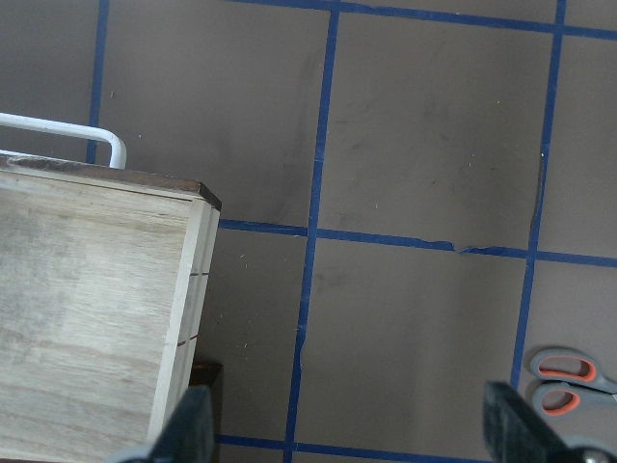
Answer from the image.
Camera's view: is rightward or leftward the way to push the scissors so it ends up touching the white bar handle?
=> leftward
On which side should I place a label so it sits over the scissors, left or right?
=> right
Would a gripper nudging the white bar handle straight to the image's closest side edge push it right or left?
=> left
